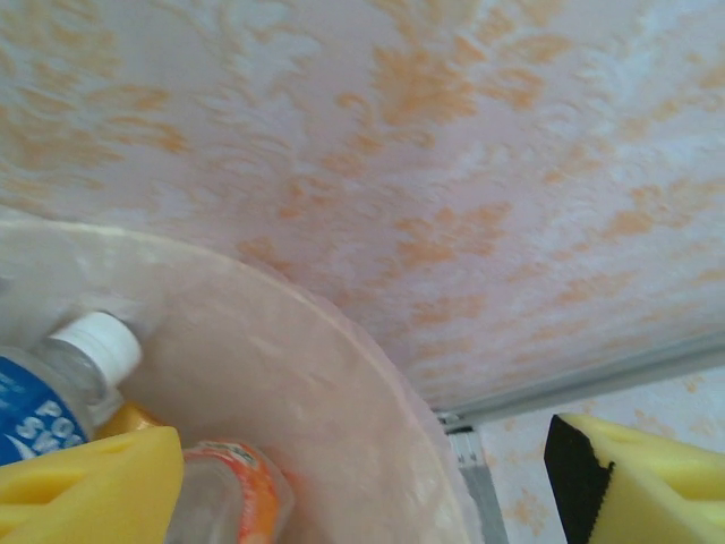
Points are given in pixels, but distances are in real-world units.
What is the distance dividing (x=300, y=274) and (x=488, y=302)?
126 mm

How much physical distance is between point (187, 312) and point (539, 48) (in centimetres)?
15.4

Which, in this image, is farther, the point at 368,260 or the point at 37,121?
the point at 368,260

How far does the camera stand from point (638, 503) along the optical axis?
6.2 cm

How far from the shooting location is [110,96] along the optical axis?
0.324 feet

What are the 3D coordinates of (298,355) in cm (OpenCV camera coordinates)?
(-2.5, 3.5, 18.9)

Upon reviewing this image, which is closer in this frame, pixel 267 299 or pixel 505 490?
pixel 267 299

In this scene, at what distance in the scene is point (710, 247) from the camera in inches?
9.50

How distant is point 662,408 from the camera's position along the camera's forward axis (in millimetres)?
527

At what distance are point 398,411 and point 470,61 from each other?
0.14m

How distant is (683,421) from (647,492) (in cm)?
58.0

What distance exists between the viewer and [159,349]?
0.20 m

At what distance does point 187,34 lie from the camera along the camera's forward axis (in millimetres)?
89

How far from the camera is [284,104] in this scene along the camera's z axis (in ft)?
0.36

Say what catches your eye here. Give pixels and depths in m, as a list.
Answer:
- bin (318, 385): 0.195 m

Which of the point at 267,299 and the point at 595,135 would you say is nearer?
the point at 595,135

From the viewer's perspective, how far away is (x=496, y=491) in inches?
26.13

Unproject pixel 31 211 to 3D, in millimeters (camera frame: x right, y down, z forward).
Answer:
(-94, -18, 127)
